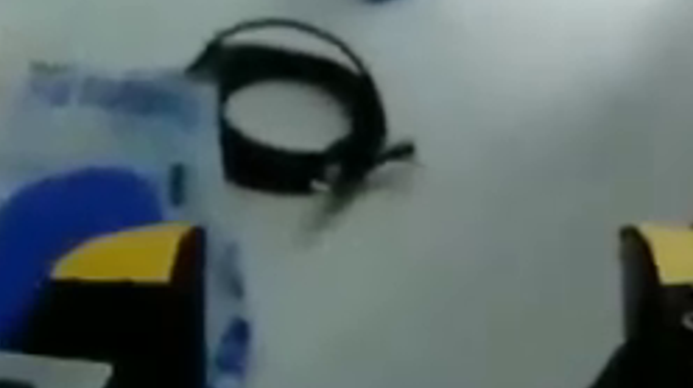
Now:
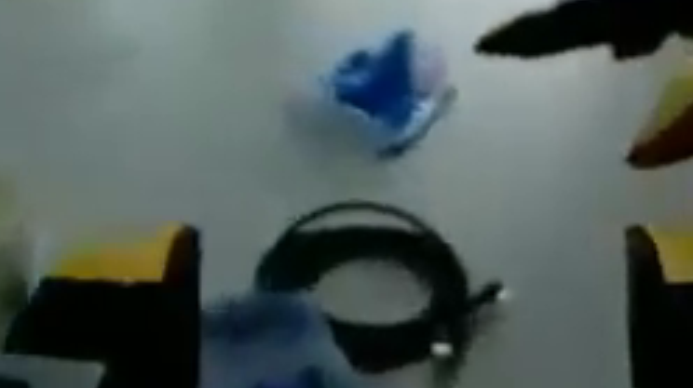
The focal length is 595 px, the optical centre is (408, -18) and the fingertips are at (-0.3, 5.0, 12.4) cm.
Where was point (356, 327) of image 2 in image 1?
[252, 143]
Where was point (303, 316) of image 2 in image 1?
[197, 112]
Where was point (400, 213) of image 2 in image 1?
[346, 49]
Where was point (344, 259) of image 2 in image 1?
[275, 76]
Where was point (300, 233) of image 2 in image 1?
[234, 39]
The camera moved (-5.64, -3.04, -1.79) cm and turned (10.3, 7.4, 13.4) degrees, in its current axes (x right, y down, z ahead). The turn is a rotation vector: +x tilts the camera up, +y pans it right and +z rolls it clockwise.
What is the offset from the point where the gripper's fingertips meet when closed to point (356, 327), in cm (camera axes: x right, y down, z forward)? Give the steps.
Same point in image 1: (252, 143)
Lens distortion: significant, but it mostly cancels in the depth
Corrected for the turn = (252, 143) rotated by (-10.3, -7.4, -13.4) degrees = (212, 320)
Shift in x = 212 - 356 = -144 px
Pixels from centre = 212 - 408 = -196 px
Depth = (focal length * move right - pixels from centre * move ahead) / shift = (595 * (-5.64) - (-196) * (-1.79)) / (-144) = (-3355.8 - 350.84) / (-144) = -3706.64 / (-144) = 25.7 cm
Right of the camera ≈ -2.6 cm
Down from the camera ≈ 17.1 cm
From the fingertips = (right, down, depth) - fingertips = (-2.6, 17.1, 25.7) - (-0.3, 5.0, 12.4) = (-2.3, 12.1, 13.3) cm
Between the fingers? no
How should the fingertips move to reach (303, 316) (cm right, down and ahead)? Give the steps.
Same point in image 1: (197, 112)
Lens distortion: significant, but it mostly cancels in the depth
Corrected for the turn = (197, 112) rotated by (-10.3, -7.4, -13.4) degrees = (143, 302)
Shift in x = 143 - 303 = -160 px
Pixels from centre = 143 - 408 = -265 px
Depth = (focal length * move right - pixels from centre * move ahead) / shift = (595 * (-5.64) - (-265) * (-1.79)) / (-160) = (-3355.8 - 474.35) / (-160) = -3830.15 / (-160) = 23.9 cm
Right of the camera ≈ -4.9 cm
Down from the camera ≈ 15.4 cm
From the fingertips = (right, down, depth) - fingertips = (-4.9, 15.4, 23.9) - (-0.3, 5.0, 12.4) = (-4.6, 10.4, 11.5) cm
Between the fingers? no
